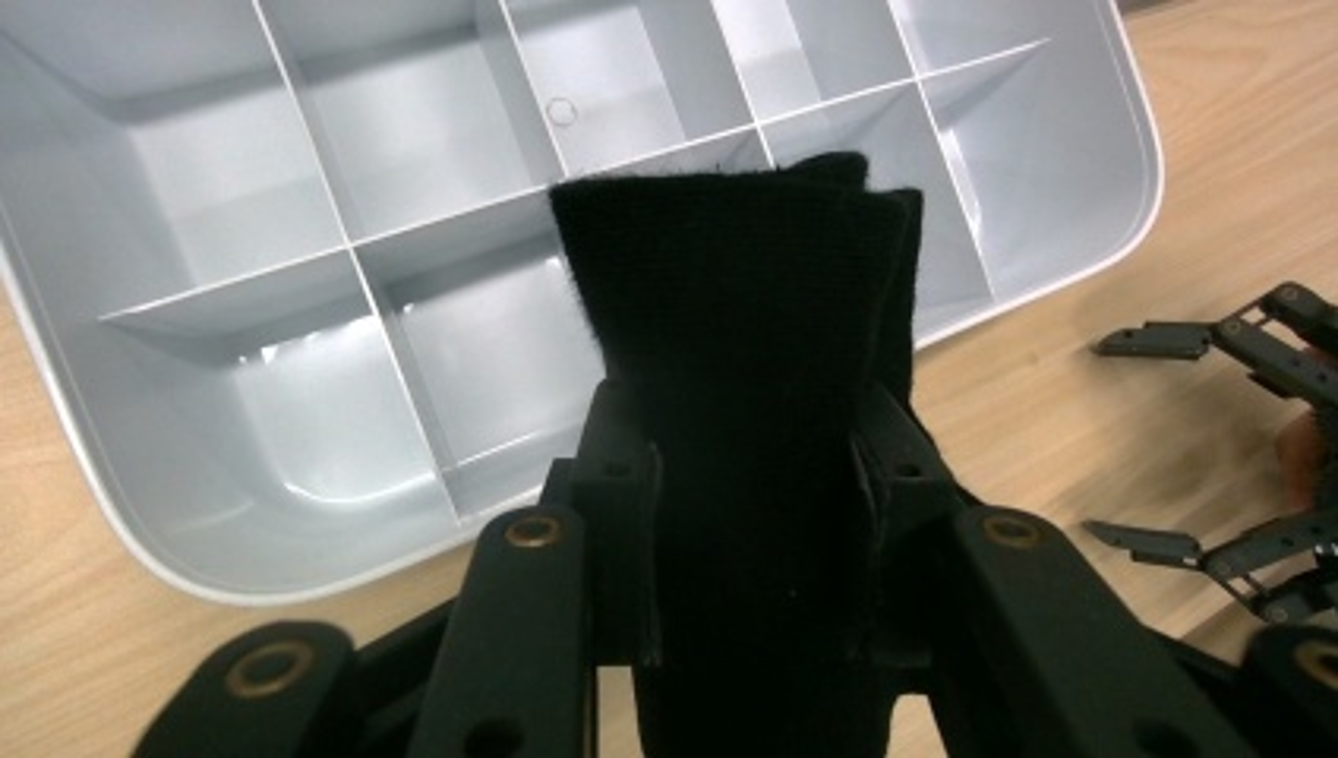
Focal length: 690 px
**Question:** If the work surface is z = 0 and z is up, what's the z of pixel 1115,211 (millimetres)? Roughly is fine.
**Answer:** About 68 millimeters.

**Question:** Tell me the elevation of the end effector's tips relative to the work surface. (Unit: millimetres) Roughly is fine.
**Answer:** About 140 millimeters.

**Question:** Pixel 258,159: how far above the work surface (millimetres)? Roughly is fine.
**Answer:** About 0 millimeters.

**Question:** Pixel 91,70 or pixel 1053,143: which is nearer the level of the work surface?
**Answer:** Pixel 91,70.

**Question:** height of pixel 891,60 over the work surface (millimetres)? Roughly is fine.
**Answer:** About 45 millimeters.

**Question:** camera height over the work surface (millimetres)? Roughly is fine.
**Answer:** About 246 millimeters.

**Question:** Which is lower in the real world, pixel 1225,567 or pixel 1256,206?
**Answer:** Pixel 1256,206.

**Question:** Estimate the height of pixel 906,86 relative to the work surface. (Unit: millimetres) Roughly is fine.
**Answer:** About 50 millimeters.

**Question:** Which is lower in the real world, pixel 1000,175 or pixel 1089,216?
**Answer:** Pixel 1000,175.

